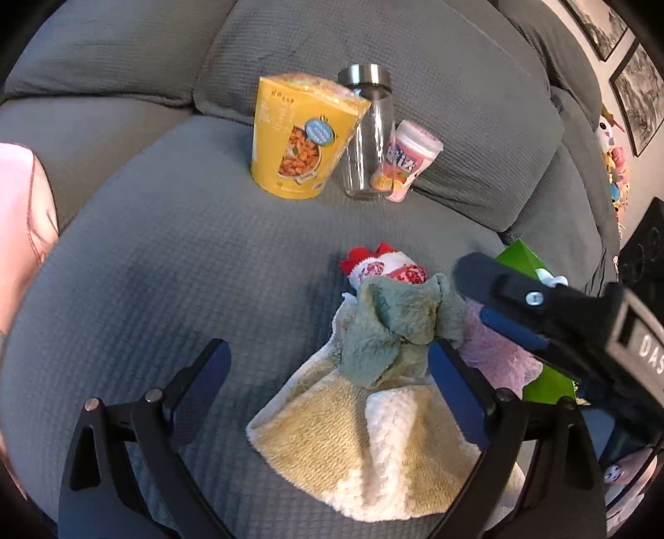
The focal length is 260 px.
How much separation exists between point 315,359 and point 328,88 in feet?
0.744

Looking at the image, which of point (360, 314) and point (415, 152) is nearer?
point (360, 314)

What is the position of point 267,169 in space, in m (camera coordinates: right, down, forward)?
(-0.062, -0.098, 0.224)

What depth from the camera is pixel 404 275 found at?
0.589ft

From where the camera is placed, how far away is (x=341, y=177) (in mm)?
294

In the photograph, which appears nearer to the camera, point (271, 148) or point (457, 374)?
point (457, 374)

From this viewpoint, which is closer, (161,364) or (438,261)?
(161,364)

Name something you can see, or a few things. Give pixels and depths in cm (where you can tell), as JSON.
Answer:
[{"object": "yellow cup", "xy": [295, 137], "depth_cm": 19.3}, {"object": "green fuzzy cloth", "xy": [389, 332], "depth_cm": 13.1}, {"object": "pink canister", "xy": [409, 162], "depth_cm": 29.0}, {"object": "purple cloth", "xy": [498, 360]}, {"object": "glass jar", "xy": [367, 132]}, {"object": "grey sofa seat", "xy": [165, 269], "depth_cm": 15.0}]

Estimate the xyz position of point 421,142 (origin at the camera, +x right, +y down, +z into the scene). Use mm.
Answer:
(109, -159, 269)

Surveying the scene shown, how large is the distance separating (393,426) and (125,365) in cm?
15.7

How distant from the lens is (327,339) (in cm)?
17.1

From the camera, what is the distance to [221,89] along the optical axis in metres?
0.274

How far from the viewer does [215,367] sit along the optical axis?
3.56 inches

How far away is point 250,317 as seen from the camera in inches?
6.20

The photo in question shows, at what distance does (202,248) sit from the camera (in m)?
0.172

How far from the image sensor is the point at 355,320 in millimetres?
135

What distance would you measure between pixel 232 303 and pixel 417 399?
136 millimetres

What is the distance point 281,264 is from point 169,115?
301 mm
